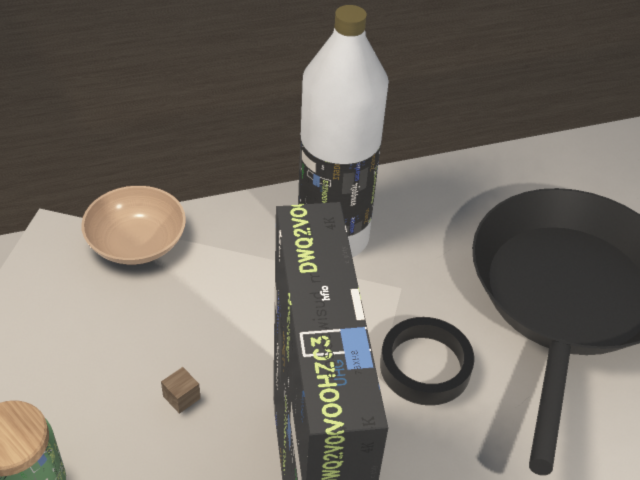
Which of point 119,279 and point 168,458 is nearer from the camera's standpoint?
point 168,458

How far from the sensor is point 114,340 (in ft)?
3.294

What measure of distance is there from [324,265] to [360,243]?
39.1 centimetres

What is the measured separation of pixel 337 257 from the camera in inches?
27.99

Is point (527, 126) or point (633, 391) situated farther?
point (527, 126)

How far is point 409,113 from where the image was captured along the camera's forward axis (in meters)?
2.561

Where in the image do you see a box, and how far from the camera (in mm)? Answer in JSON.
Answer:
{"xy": [323, 353], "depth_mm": 650}

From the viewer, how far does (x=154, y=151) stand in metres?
2.410

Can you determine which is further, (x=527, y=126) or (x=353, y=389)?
(x=527, y=126)

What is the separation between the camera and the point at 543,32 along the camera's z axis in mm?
2852

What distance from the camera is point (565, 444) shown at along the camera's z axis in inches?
37.09

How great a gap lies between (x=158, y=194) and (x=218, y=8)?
6.135 feet

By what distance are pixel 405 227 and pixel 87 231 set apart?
379mm

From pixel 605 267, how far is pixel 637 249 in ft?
0.148

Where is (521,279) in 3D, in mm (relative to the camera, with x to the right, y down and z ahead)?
(235, 46, 1084)

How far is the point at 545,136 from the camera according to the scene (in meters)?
1.266

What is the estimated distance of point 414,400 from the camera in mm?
963

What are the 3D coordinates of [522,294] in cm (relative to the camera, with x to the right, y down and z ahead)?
(23.3, 6.3, 106.9)
